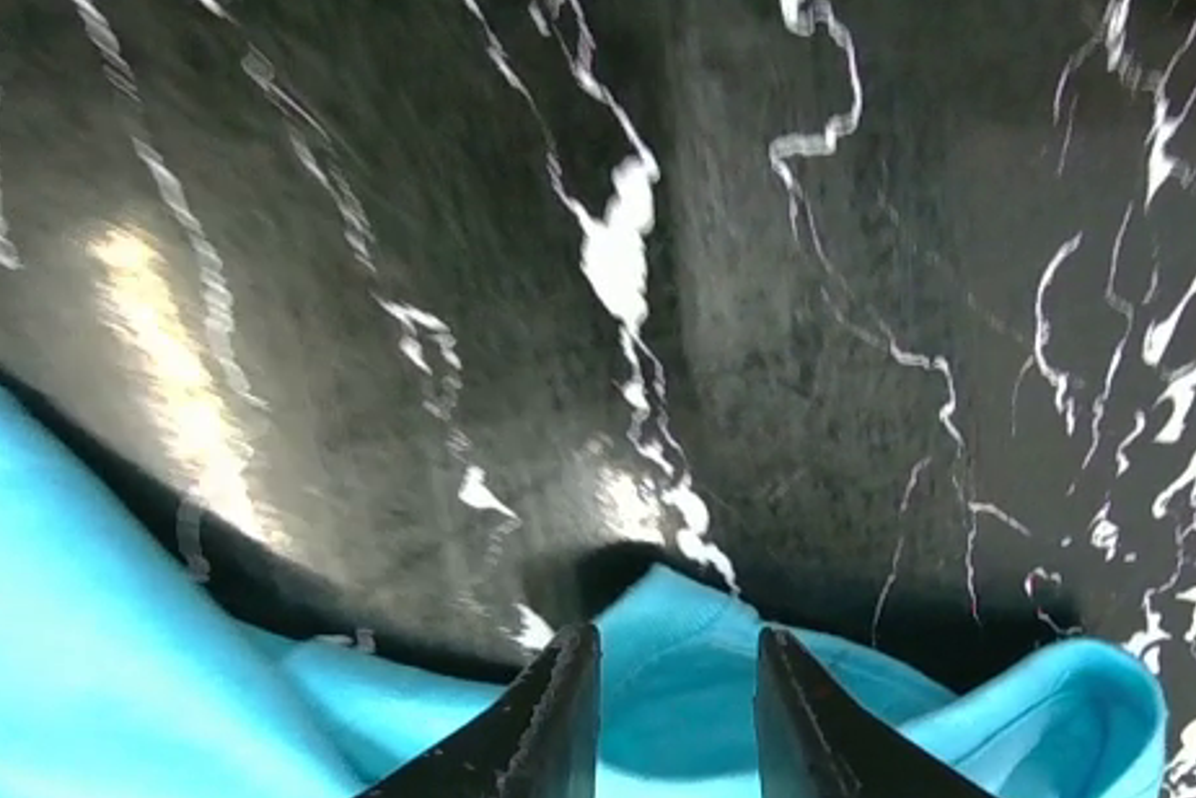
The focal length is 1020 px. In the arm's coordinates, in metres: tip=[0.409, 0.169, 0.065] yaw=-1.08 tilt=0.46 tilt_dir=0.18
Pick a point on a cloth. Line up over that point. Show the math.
Cloth: pixel (45, 672)
Spot straight below the gripper: (632, 501)
Gap right in the picture ≈ -0.108 m
Gap up in the picture ≈ -0.018 m
Picture right, in the arm's axes = (cos(yaw), sin(yaw)) = (cos(-1.08), sin(-1.08)) = (0.471, -0.882)
Picture up, in the arm's axes = (-sin(yaw), cos(yaw)) = (0.882, 0.471)
Move = gap right * picture right + gap up * picture up = -0.108 * (0.471, -0.882) + (-0.018) * (0.882, 0.471) = (-0.067, 0.087) m
Goal = tip + move = (0.409, 0.169) + (-0.067, 0.087) = (0.342, 0.256) m
Length of the move = sqrt((-0.067)^2 + 0.087^2) = 0.110 m
Already lined up (within 0.02 m)? 0.110 >= 0.02, so no
